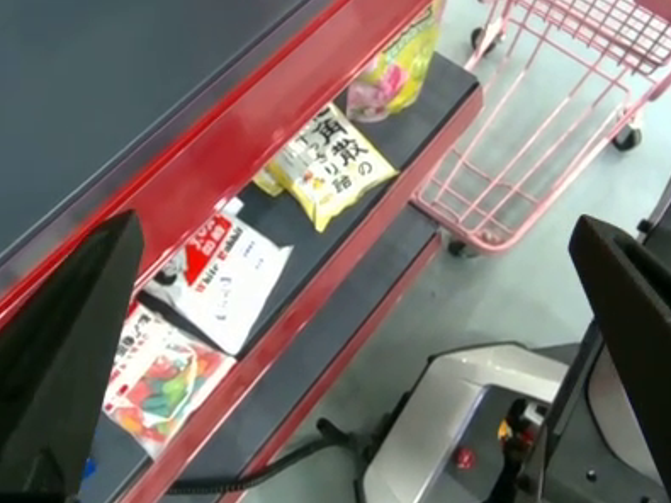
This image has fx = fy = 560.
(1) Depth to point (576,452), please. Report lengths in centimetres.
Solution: Around 32.7 cm.
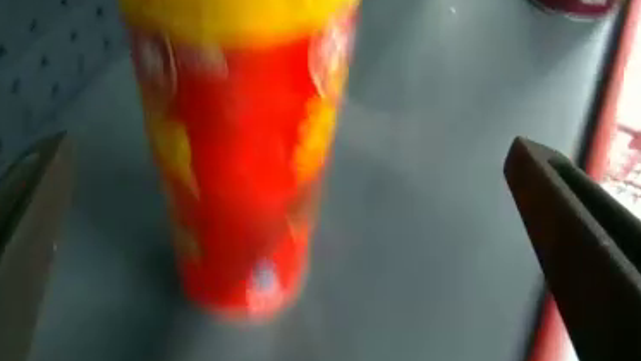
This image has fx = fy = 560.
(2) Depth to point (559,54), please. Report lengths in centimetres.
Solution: Around 38.1 cm.
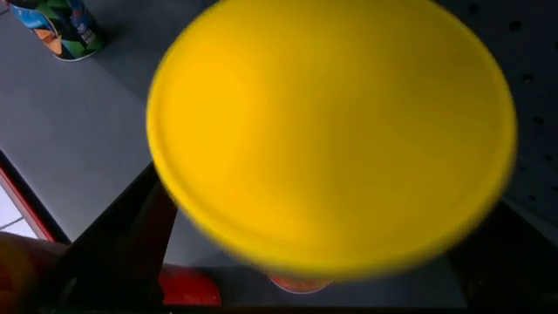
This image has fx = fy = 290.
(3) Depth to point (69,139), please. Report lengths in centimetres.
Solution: Around 29.9 cm.
